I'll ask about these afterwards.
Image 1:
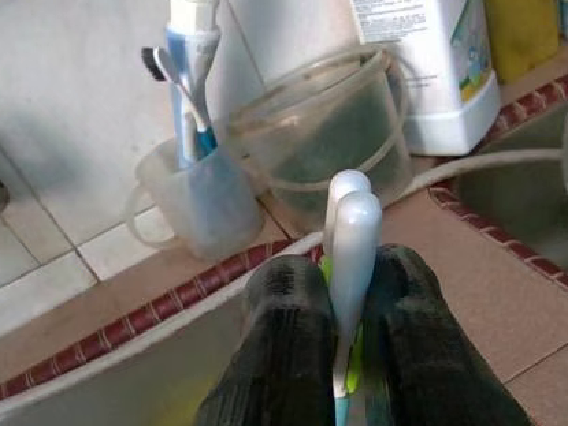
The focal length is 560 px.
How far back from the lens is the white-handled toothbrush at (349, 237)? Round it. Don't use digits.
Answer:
Three inches
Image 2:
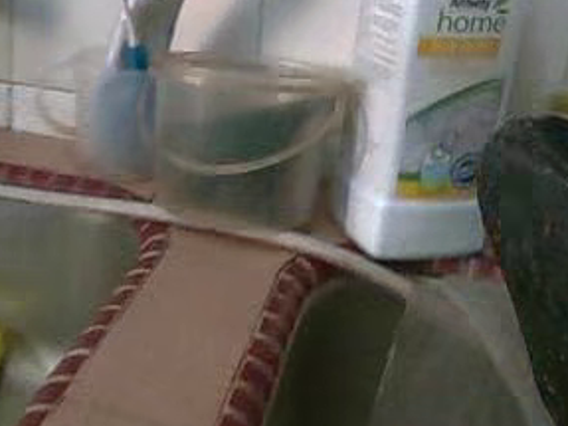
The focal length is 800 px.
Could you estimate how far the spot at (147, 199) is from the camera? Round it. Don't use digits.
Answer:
Twenty inches
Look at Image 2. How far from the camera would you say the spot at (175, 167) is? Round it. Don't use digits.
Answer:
Eighteen inches
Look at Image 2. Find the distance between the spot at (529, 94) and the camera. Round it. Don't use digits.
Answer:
Twenty inches
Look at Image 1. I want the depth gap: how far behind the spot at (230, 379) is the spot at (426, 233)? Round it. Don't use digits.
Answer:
Eleven inches
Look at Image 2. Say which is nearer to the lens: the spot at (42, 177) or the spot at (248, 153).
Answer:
The spot at (248, 153)
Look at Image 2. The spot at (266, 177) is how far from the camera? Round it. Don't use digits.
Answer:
Eighteen inches
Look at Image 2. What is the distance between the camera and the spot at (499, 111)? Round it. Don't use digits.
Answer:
Eighteen inches
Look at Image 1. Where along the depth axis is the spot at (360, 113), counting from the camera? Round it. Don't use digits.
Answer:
Fourteen inches
